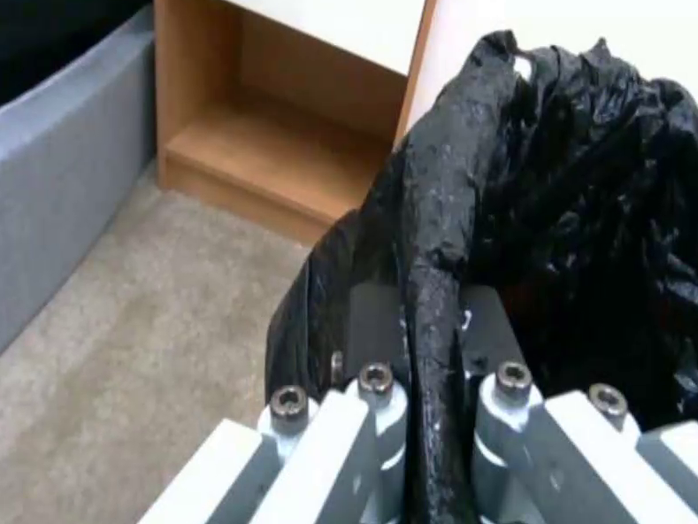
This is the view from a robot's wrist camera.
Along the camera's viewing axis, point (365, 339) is 101mm out.
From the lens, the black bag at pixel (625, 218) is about 200mm away.
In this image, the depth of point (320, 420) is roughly 78mm.
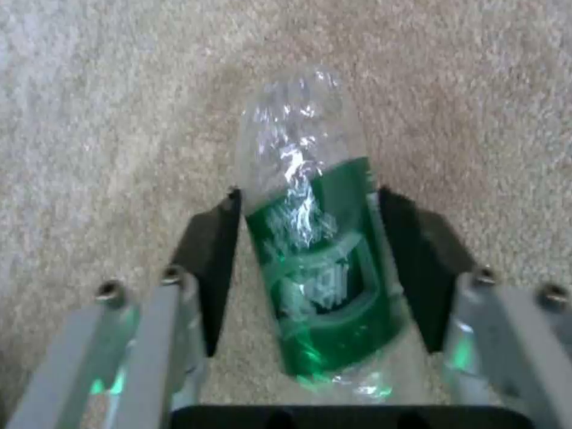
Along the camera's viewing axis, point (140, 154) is 184mm out.
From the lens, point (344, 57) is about 169mm away.
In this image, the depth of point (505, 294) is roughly 75mm.
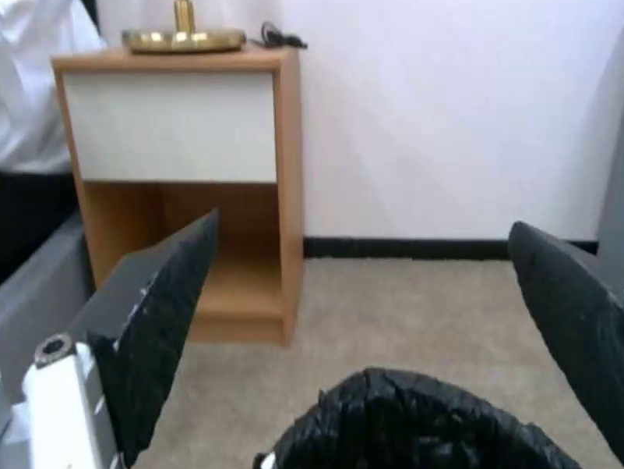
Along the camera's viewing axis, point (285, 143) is 715mm out.
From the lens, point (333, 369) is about 752mm away.
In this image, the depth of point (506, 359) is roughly 757mm.
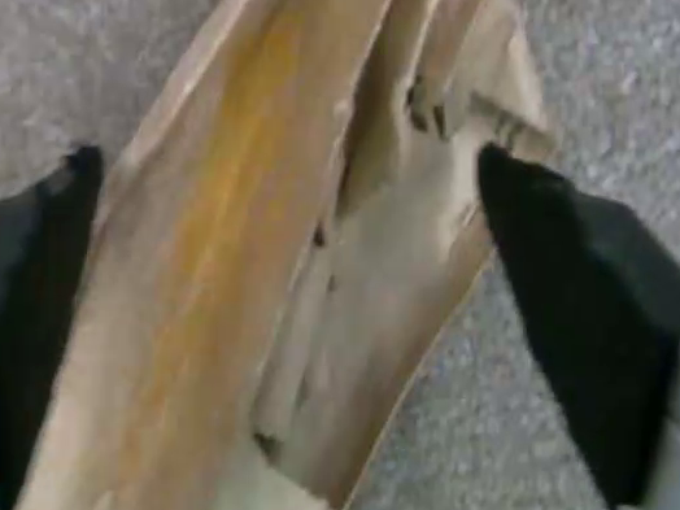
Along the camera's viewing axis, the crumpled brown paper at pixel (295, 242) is 109mm out.
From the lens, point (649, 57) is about 168mm away.
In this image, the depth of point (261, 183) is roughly 115mm.
